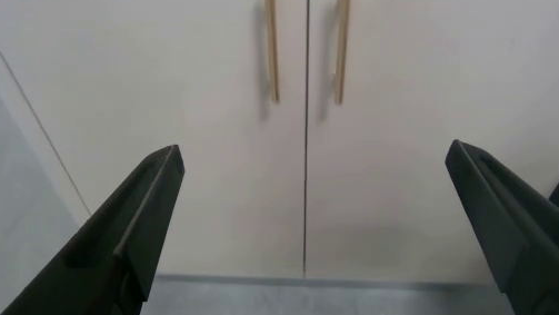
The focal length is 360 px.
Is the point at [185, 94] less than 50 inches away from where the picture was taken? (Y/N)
Y
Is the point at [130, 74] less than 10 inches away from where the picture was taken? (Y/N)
N
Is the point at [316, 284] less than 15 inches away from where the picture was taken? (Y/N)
N
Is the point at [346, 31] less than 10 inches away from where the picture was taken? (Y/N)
N
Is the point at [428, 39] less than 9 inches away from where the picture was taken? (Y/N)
N
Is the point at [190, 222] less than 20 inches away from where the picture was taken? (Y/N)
N
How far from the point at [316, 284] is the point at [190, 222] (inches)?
~14.4 inches
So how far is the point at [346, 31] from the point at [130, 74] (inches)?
~11.2 inches
